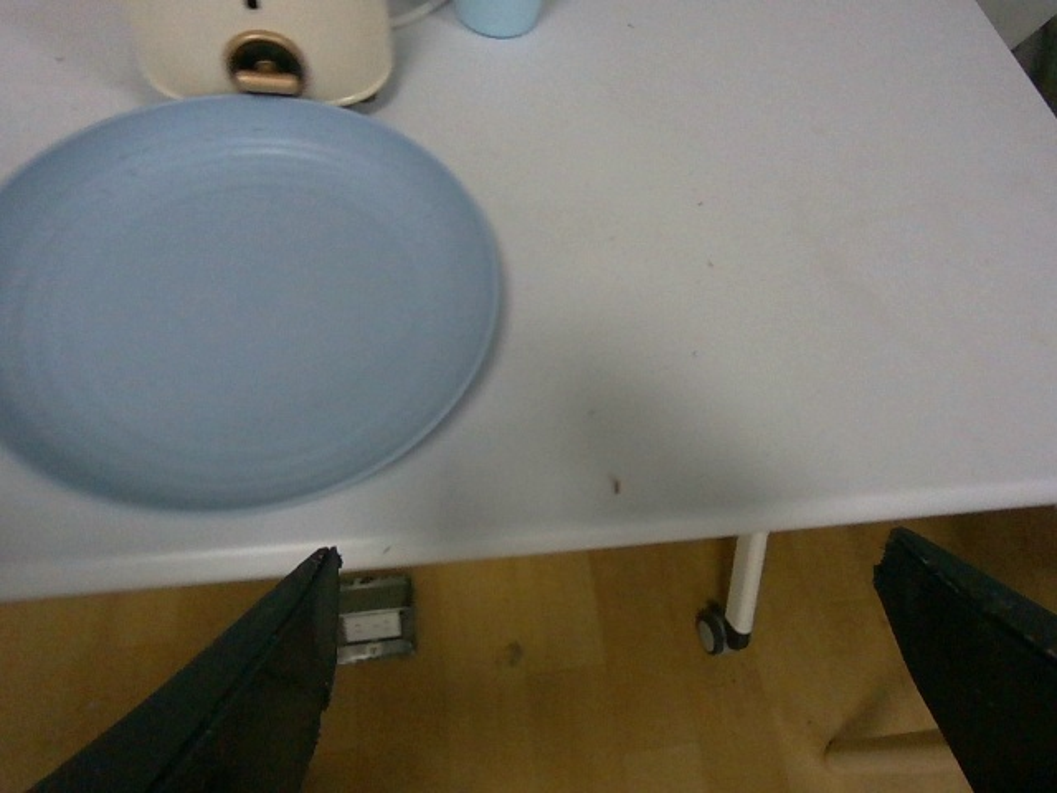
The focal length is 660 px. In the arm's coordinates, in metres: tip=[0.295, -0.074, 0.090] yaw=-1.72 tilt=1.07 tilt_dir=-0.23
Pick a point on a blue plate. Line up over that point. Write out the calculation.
Blue plate: at (233, 298)
Going straight down, the gripper lands at: (425, 766)
Offset right in the image ≈ -0.123 m
Offset up in the image ≈ 0.165 m
Image right, in the arm's axes = (cos(yaw), sin(yaw)) = (cos(-1.72), sin(-1.72)) = (-0.149, -0.989)
Image up, in the arm's axes = (-sin(yaw), cos(yaw)) = (0.989, -0.149)
Move = offset right * image right + offset up * image up = -0.123 * (-0.149, -0.989) + 0.165 * (0.989, -0.149) = (0.182, 0.097) m
New position = tip + move = (0.295, -0.074) + (0.182, 0.097) = (0.477, 0.023) m
Distance to move = sqrt(0.182^2 + 0.097^2) = 0.206 m
Lined up to begin with (within 0.02 m)? 0.206 >= 0.02, so no
